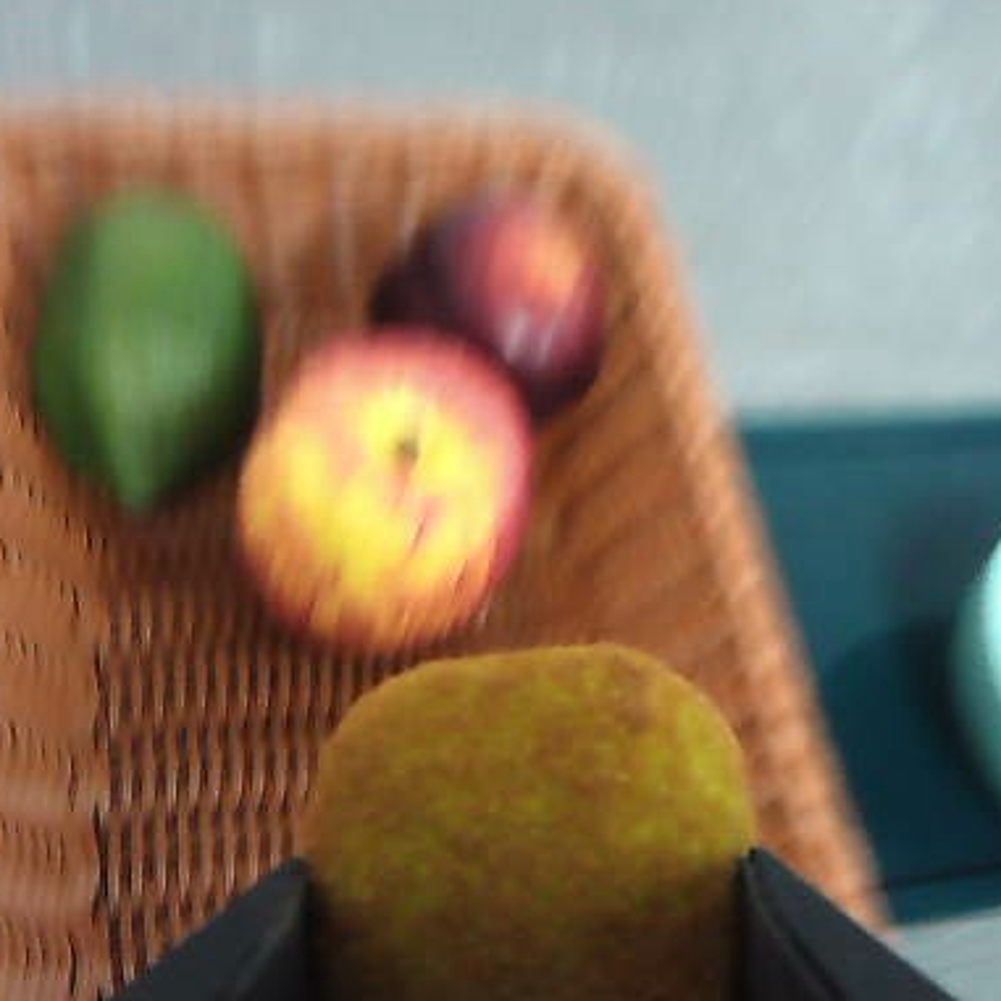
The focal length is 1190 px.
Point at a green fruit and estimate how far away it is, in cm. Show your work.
Position in the image: (151, 313)
Endpoints: (147, 193), (147, 508)
Apparent size = 508 − 193 = 315 px
Real size ≈ 8.3 cm
Distance = focal length × real size / apparent size = 1190 × 8.3 / 315 = 31.4 cm
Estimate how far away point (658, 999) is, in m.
0.105
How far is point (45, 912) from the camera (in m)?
0.261
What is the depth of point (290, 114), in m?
0.332
